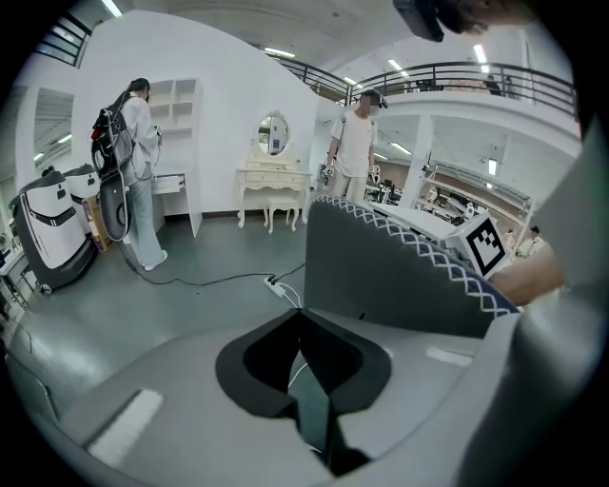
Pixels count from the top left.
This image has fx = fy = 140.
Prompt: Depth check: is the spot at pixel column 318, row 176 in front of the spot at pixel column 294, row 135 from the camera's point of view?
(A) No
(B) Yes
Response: (A)

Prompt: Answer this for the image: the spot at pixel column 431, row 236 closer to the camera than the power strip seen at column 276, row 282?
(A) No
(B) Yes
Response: (B)

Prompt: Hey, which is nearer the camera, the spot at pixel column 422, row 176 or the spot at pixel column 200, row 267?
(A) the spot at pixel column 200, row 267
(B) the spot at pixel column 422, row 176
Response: (A)

